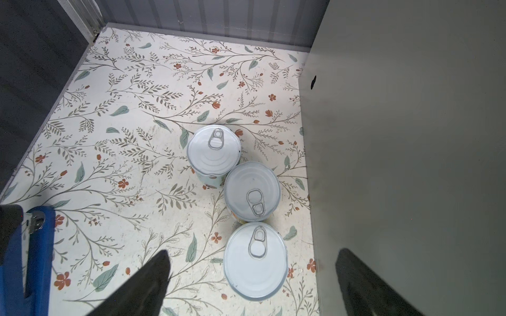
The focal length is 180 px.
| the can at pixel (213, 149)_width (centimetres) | 7.3 |
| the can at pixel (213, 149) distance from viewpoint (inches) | 9.8 |
